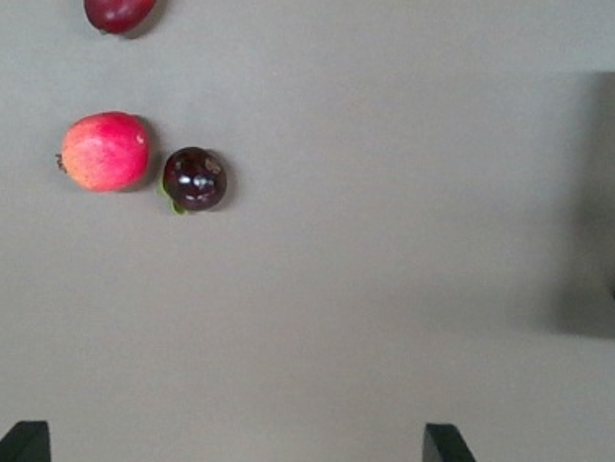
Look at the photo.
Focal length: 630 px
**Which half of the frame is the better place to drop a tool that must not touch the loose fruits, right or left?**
Right.

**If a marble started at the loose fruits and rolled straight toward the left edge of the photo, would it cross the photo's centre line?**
No.

